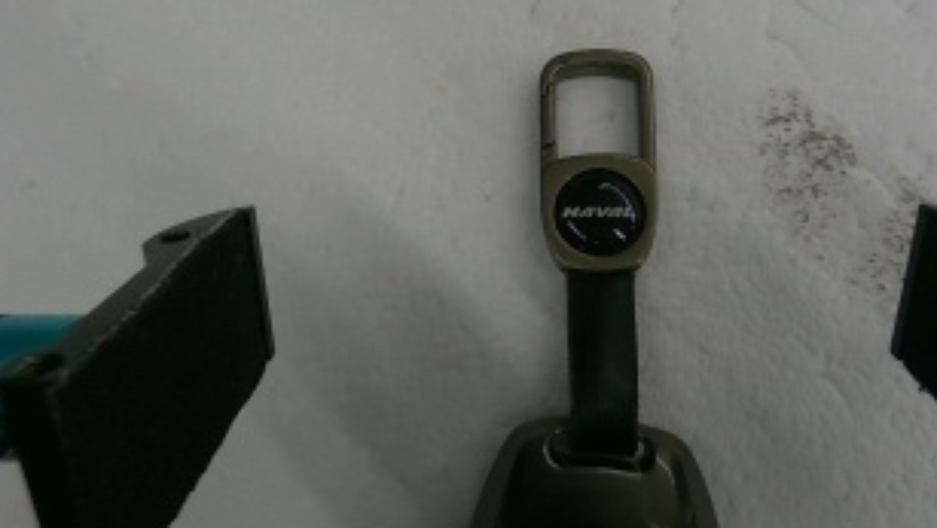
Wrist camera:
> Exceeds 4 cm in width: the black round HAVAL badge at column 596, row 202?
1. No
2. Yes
1. No
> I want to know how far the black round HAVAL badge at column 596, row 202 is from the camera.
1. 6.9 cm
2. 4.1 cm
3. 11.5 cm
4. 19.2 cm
3. 11.5 cm
